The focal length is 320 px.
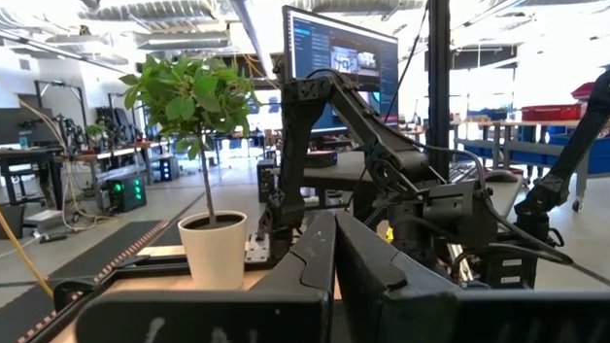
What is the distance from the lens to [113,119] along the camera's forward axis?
4.77 metres

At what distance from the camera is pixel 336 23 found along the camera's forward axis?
3.776 feet

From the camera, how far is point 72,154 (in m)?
3.69

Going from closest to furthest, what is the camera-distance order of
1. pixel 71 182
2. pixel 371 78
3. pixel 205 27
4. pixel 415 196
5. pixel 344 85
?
pixel 415 196 → pixel 344 85 → pixel 371 78 → pixel 71 182 → pixel 205 27

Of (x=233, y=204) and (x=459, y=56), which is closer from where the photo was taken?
(x=233, y=204)

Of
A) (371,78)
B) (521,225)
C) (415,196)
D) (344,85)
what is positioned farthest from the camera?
(371,78)

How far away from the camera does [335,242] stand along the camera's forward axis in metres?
0.09

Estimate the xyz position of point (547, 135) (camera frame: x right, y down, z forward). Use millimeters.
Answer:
(2956, -438, 3784)

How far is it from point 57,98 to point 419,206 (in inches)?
217.76

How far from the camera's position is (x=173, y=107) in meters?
0.53

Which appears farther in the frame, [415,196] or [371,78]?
[371,78]

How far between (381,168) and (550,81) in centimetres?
638.8

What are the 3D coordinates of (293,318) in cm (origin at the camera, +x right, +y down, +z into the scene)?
(-0.1, 1.6, 3.4)

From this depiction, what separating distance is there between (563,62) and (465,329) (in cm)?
678.5

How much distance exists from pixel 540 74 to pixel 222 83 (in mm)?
6427

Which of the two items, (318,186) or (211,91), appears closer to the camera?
(211,91)

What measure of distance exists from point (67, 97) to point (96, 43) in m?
0.91

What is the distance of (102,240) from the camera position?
3113mm

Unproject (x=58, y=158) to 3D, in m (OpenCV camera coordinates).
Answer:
(-2.813, -0.144, 3.572)

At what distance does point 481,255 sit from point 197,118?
27.02 inches

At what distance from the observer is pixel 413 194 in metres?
0.39

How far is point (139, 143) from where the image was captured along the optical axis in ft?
15.96

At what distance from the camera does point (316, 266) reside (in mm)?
67
